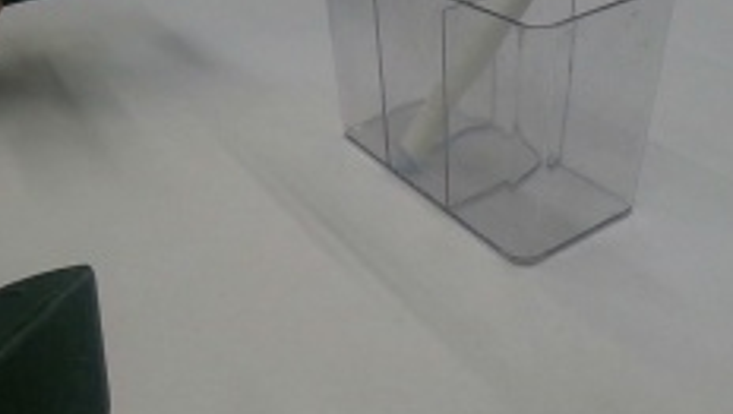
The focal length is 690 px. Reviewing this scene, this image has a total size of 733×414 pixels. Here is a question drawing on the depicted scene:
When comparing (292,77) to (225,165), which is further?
(292,77)

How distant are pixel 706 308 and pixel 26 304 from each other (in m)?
0.206

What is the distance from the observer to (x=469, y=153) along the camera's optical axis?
0.239 m

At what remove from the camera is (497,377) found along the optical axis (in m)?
0.203

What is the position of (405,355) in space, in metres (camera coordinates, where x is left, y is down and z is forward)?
(-0.012, 0.046, 0.212)

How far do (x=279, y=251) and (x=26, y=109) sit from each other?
0.674ft

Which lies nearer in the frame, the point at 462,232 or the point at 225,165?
the point at 462,232

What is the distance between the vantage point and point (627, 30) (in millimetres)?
207

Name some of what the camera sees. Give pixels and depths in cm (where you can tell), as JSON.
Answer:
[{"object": "box", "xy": [497, 64], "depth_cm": 20.8}, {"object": "stick", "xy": [497, 17]}]

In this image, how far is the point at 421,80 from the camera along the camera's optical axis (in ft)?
0.813

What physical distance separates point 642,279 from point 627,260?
1.1 centimetres

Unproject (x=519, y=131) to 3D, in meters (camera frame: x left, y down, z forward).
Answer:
(-0.047, -0.023, 0.213)

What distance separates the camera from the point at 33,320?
7.7cm

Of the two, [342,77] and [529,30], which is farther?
[342,77]

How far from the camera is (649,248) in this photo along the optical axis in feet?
0.813

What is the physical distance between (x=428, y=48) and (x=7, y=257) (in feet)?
0.591

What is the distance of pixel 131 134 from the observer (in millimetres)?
344

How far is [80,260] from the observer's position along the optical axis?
26.1cm
